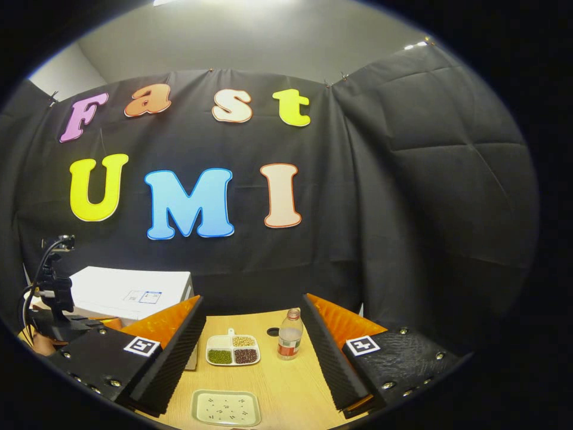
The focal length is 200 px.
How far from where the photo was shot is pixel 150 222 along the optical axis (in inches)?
23.19

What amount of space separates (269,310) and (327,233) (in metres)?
0.480

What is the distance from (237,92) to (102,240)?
3.220ft

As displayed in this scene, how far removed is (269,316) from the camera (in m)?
0.633

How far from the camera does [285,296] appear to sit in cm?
79.6

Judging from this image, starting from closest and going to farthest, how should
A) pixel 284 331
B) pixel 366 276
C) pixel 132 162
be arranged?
pixel 284 331
pixel 132 162
pixel 366 276

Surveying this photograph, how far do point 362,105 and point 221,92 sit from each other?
0.685 metres

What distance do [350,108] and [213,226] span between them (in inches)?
36.63

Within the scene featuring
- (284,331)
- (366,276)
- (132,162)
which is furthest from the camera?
(366,276)

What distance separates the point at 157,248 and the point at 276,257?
48.9 cm

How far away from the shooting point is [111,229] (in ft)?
1.673

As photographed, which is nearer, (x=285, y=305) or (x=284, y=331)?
(x=284, y=331)

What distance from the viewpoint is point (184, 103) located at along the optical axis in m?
0.628

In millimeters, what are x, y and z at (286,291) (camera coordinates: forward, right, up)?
(799, 10, -390)

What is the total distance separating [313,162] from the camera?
0.854 m

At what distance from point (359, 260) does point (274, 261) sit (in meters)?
0.388

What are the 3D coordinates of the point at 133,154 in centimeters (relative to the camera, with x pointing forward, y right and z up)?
(54.8, -59.8, 28.9)

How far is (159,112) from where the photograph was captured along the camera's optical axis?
0.583 metres

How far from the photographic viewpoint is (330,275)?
2.883ft

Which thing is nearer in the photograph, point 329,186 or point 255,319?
point 255,319

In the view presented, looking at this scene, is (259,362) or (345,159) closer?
(259,362)

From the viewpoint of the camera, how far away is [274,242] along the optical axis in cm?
78.2

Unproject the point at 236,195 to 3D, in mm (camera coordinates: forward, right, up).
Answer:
(725, -193, 87)
